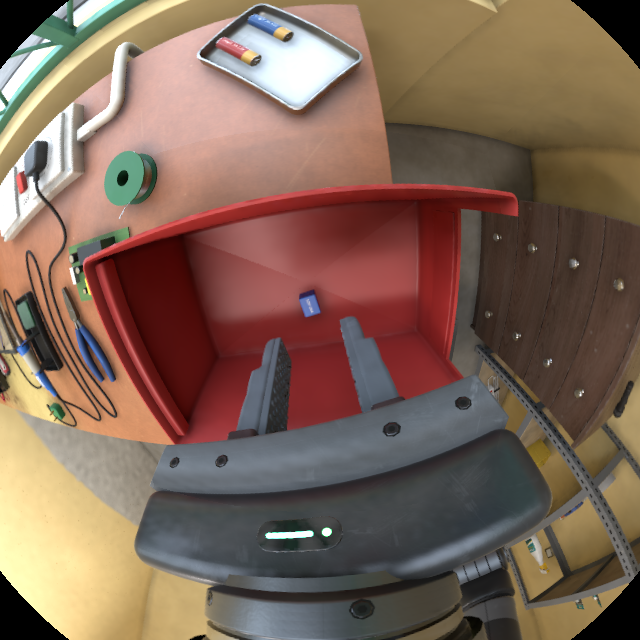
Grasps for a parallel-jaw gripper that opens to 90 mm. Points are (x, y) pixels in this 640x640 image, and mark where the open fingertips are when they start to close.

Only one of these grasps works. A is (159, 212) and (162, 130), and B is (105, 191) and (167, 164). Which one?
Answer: B

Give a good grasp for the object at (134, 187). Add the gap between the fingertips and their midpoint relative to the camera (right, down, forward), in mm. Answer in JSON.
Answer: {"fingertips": [[126, 215], [142, 143]], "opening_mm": 76, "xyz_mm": [-183, -138, 163]}

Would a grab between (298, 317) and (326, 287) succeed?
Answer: No

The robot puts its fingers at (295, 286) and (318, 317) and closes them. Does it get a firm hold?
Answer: No

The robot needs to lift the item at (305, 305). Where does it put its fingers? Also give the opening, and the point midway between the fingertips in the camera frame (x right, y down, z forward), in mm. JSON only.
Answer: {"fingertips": [[290, 307], [328, 295]], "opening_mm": 38, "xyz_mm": [-10, -18, 230]}

